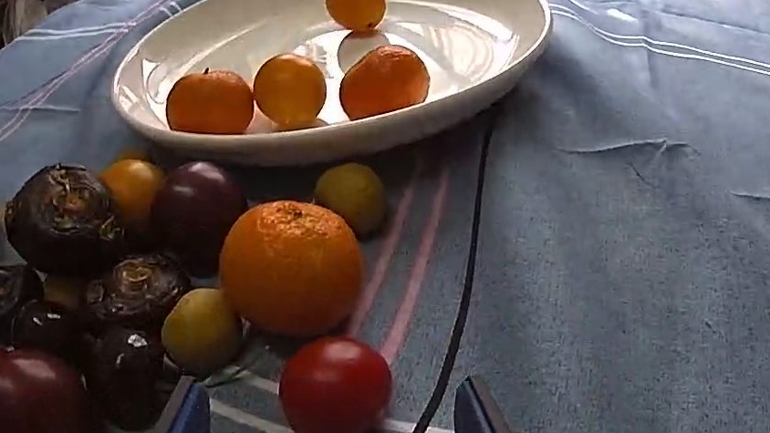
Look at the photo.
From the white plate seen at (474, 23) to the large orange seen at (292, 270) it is 24 cm.
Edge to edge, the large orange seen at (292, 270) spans 5 cm.
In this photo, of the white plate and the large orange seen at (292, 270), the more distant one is the white plate.
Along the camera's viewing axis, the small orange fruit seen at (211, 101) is 25 cm out.
